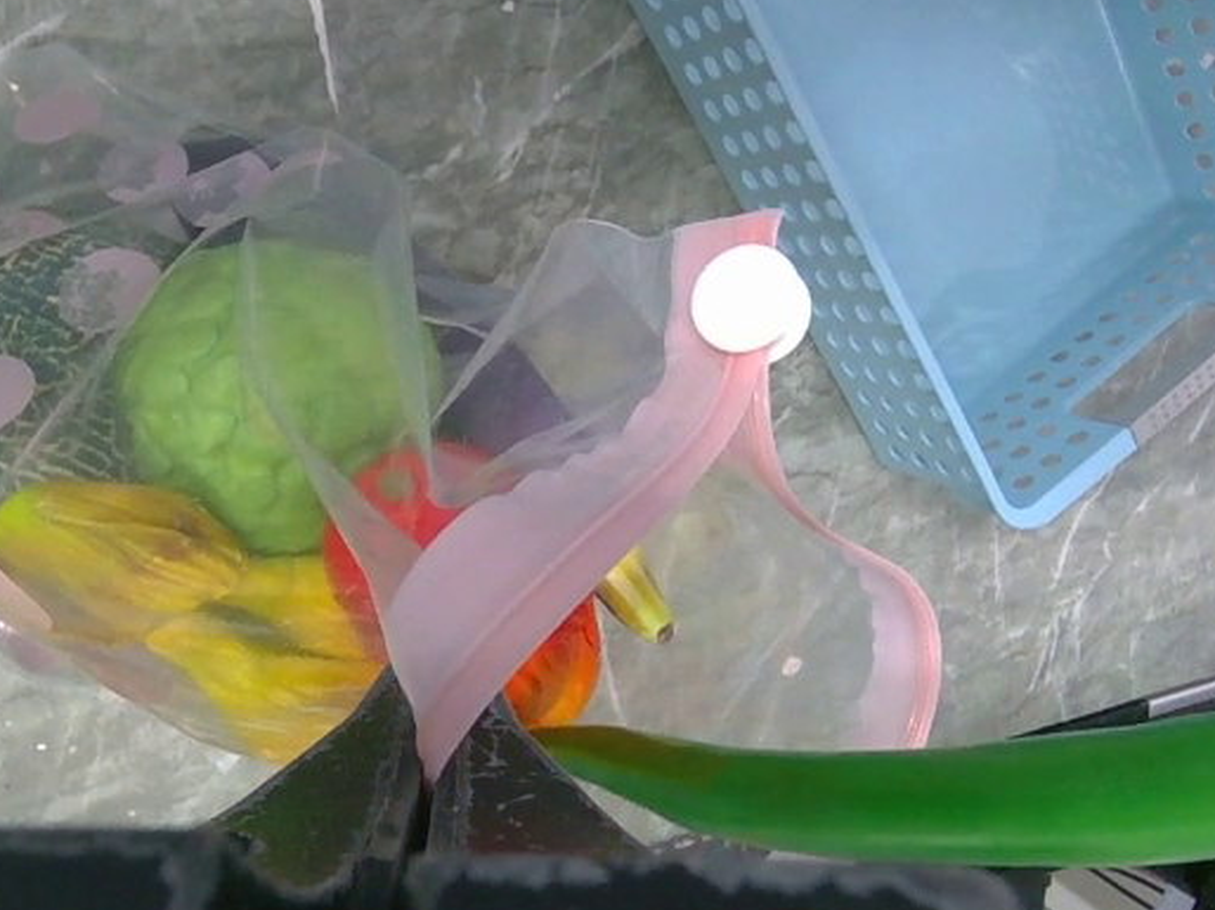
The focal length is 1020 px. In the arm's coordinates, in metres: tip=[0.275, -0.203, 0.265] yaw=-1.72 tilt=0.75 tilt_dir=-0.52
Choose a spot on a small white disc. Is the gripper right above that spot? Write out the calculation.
Small white disc: at (750, 301)
Going straight down, the gripper lands at: (260, 453)
Gap right in the picture ≈ 0.038 m
Gap up in the picture ≈ 0.051 m
Picture right, in the arm's axes = (cos(yaw), sin(yaw)) = (cos(-1.72), sin(-1.72)) = (-0.149, -0.989)
Picture up, in the arm's axes = (-sin(yaw), cos(yaw)) = (0.989, -0.149)
Move = gap right · picture right + gap up · picture up = 0.038 · (-0.149, -0.989) + 0.051 · (0.989, -0.149) = (0.045, -0.045) m
Target = tip + move = (0.275, -0.203) + (0.045, -0.045) = (0.320, -0.248) m
Length of the move = √(0.045² + (-0.045)²) = 0.064 m
Lined up (within 0.02 m)? 0.064 ≥ 0.02, so no
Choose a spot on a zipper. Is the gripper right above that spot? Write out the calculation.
Zipper: at (556, 530)
Going straight down, the gripper lands at: (260, 453)
Gap right in the picture ≈ 0.008 m
Gap up in the picture ≈ 0.022 m (measured parallel to the ground, though from here the point appears below the landing spot)
Picture right, in the arm's axes = (cos(yaw), sin(yaw)) = (cos(-1.72), sin(-1.72)) = (-0.149, -0.989)
Picture up, in the arm's axes = (-sin(yaw), cos(yaw)) = (0.989, -0.149)
Move = gap right · picture right + gap up · picture up = 0.008 · (-0.149, -0.989) + 0.022 · (0.989, -0.149) = (0.021, -0.011) m
Target = tip + move = (0.275, -0.203) + (0.021, -0.011) = (0.296, -0.214) m
Length of the move = √(0.021² + (-0.011)²) = 0.024 m
Lined up (within 0.02 m)? 0.024 ≥ 0.02, so no
